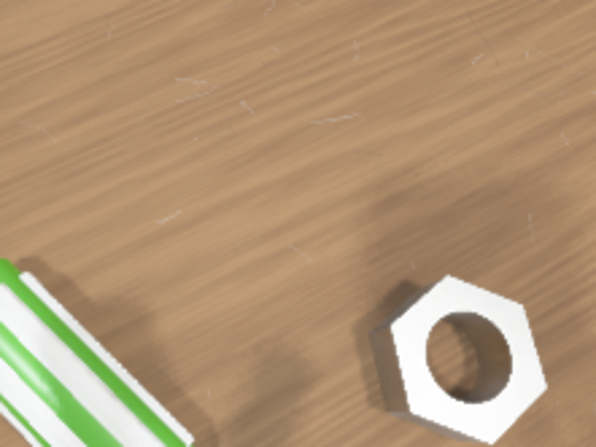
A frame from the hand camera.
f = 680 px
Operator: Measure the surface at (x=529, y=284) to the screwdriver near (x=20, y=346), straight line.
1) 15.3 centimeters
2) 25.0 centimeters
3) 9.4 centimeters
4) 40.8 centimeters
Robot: 1)
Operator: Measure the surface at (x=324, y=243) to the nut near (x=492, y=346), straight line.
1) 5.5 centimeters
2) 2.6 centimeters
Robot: 1)
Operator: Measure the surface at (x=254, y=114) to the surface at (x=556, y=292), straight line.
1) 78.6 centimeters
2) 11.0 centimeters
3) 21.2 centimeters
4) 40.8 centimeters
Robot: 2)
